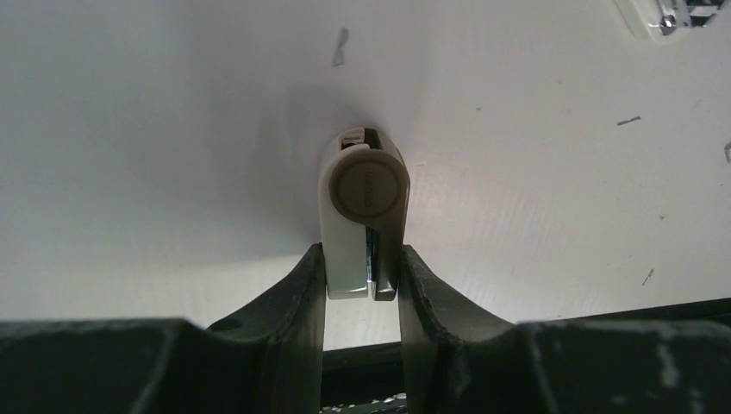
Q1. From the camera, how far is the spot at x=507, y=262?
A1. 0.190 meters.

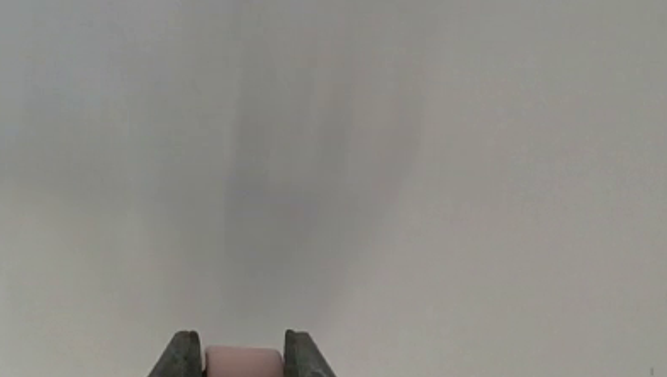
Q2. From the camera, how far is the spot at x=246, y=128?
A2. 0.205 meters.

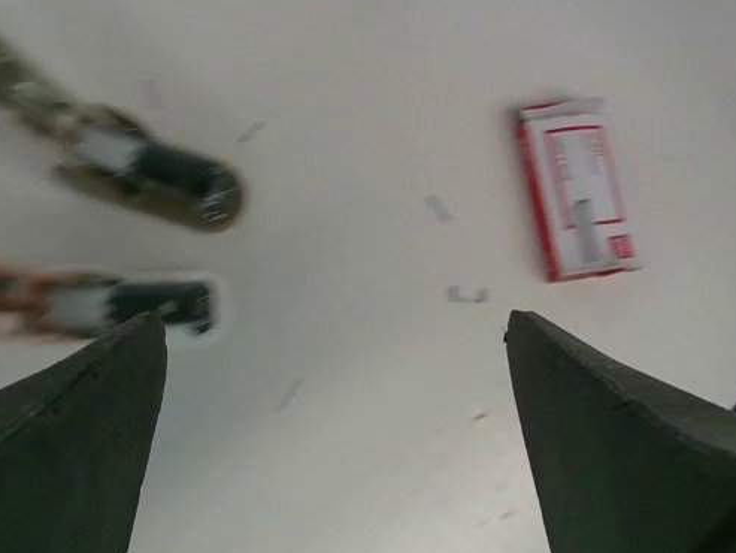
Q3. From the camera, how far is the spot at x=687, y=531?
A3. 0.075 meters.

